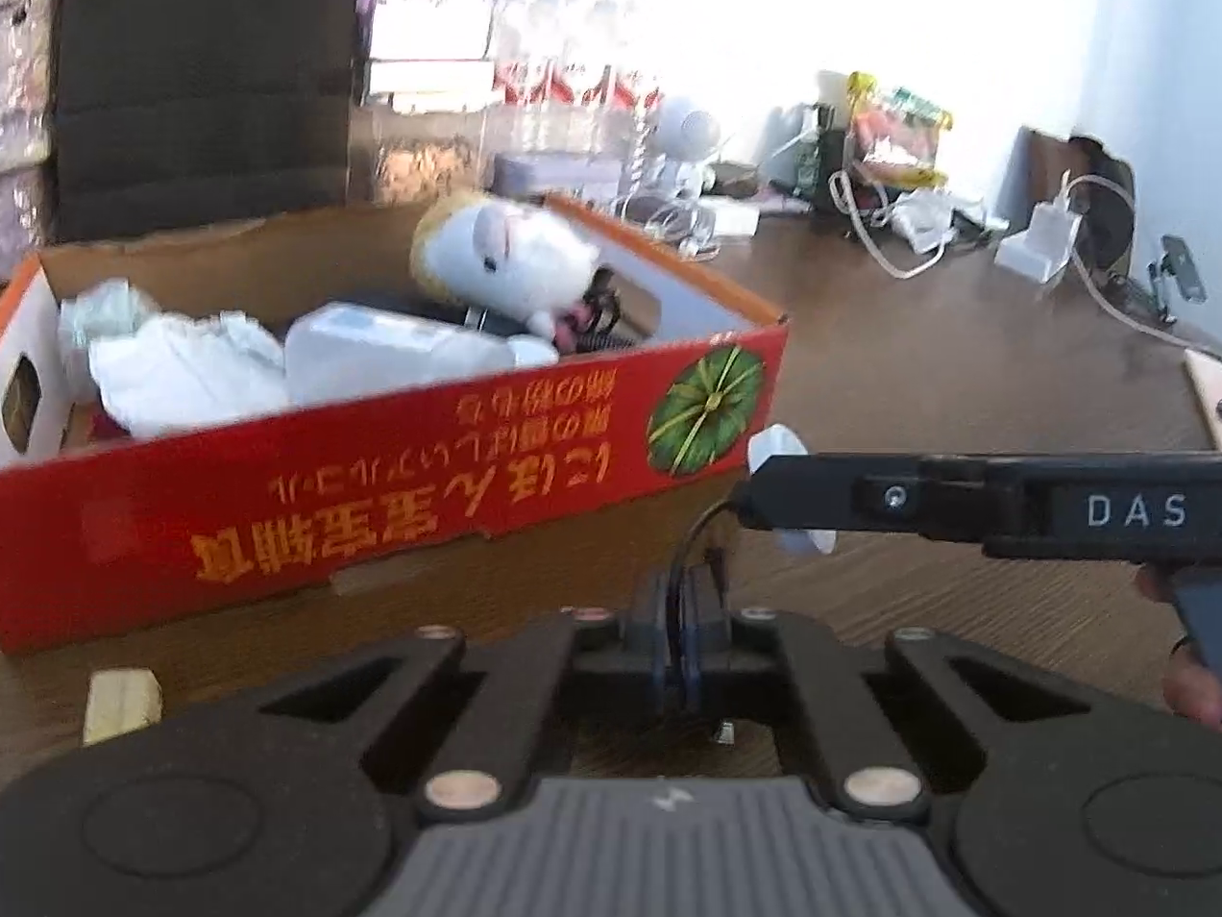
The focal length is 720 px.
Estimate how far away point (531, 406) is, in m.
0.236
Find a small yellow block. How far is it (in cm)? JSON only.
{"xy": [120, 706], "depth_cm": 14.3}
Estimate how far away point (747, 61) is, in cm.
78.9
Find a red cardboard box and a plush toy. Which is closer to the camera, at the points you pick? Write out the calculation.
Red cardboard box: at (373, 474), depth ≈ 21.0 cm
Plush toy: at (508, 263), depth ≈ 29.6 cm
Compare the depths: 21.0 < 29.6
Closer to the camera: red cardboard box
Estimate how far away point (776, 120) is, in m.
0.850
